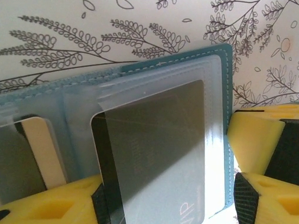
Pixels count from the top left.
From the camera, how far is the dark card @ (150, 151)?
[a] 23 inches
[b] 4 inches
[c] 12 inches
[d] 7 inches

b

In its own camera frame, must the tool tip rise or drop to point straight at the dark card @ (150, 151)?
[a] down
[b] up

b

